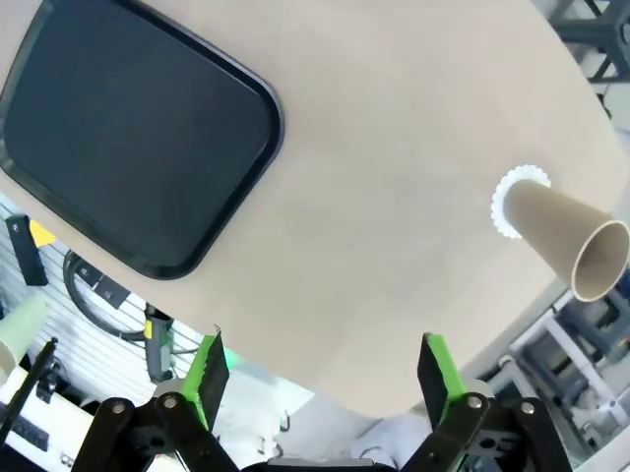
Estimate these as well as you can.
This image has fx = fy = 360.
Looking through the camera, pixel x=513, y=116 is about 352 mm away.
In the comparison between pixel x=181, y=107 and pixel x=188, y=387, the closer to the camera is pixel x=188, y=387.
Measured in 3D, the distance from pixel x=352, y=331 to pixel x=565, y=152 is 376 mm.
